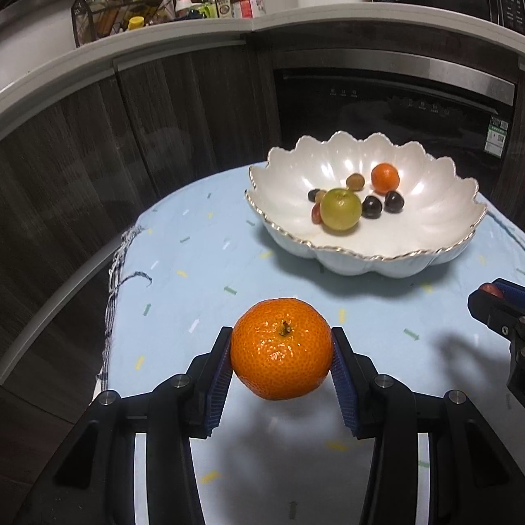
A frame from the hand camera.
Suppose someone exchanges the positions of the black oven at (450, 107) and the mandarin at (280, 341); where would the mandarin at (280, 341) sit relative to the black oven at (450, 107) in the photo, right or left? Right
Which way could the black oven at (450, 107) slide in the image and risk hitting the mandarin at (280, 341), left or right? Left
